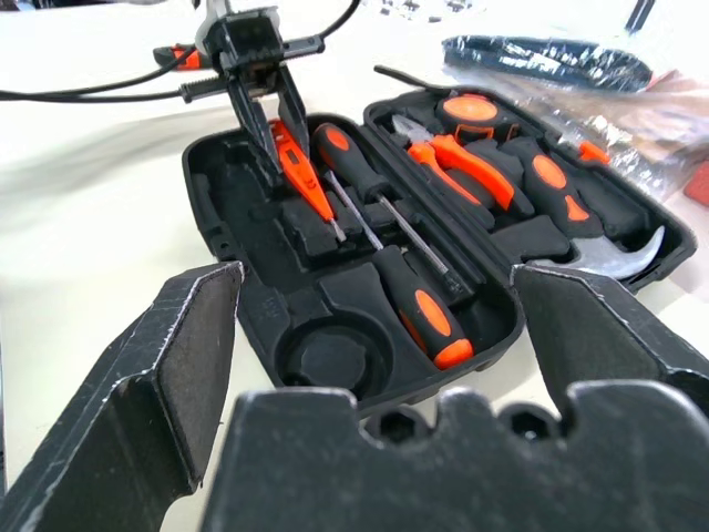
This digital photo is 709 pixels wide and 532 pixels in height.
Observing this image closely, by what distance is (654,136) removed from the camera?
1.344 feet

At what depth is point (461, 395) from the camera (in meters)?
0.052

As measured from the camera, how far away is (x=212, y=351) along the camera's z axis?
0.078 meters

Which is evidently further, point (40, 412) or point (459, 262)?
point (459, 262)

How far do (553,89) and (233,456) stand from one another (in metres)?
0.498

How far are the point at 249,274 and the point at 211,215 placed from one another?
56 millimetres

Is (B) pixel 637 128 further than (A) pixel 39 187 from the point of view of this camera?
Yes

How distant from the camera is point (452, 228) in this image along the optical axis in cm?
28.2

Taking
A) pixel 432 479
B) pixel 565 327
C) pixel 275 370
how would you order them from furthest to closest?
pixel 275 370
pixel 565 327
pixel 432 479

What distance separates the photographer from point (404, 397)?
0.686 feet

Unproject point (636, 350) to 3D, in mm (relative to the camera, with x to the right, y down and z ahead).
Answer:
(41, 12, 62)

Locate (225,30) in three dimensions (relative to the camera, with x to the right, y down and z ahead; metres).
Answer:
(-0.081, -0.155, 0.286)

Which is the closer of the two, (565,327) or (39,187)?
(565,327)

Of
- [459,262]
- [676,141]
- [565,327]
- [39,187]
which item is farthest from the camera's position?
[676,141]

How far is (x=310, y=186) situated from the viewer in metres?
0.312

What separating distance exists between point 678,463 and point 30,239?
360 mm

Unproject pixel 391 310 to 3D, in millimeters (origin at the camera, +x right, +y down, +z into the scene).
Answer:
(24, 25, 247)

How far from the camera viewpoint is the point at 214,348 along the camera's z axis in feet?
0.259

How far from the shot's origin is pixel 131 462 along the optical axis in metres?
0.058

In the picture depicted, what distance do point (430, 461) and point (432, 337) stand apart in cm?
19.8

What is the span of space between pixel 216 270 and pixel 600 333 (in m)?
0.069

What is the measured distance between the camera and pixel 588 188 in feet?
1.080

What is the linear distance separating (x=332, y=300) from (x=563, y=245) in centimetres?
15.8
